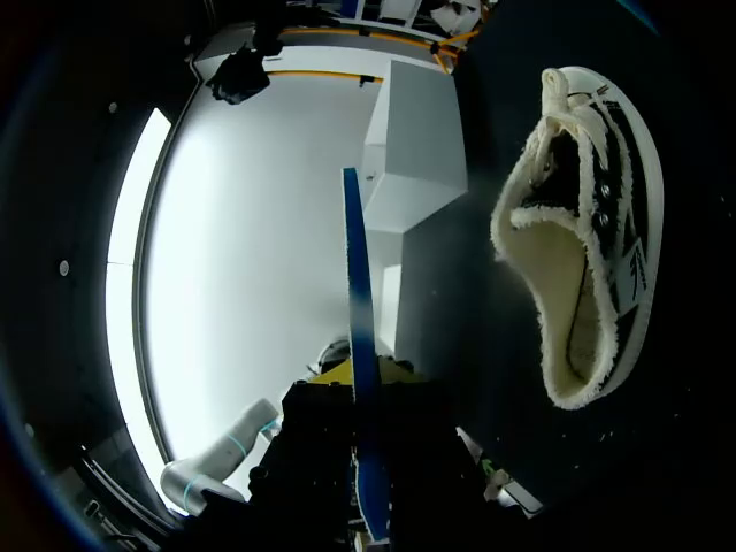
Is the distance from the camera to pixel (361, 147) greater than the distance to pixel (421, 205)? yes
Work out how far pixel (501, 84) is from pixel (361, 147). approximately 1.50 m
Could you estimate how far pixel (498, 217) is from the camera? approximately 0.14 m
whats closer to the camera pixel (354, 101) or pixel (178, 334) pixel (178, 334)
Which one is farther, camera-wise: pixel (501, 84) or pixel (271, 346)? pixel (271, 346)
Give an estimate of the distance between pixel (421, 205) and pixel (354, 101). approximately 1.64 m
